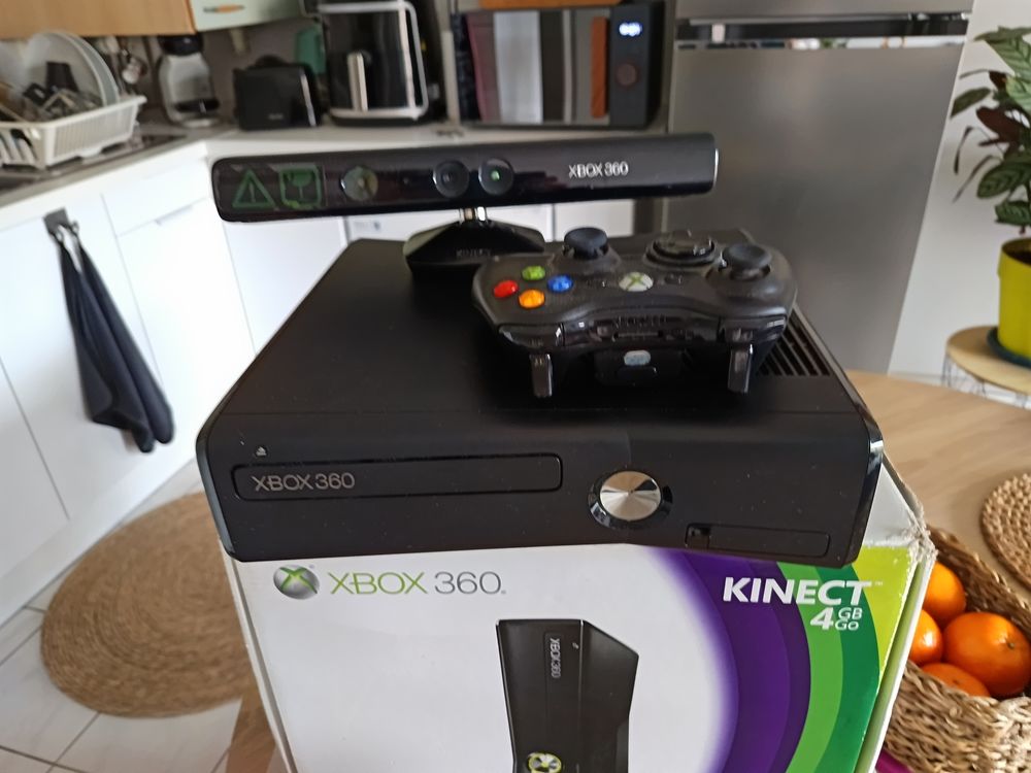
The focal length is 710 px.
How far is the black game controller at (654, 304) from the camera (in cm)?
33.8
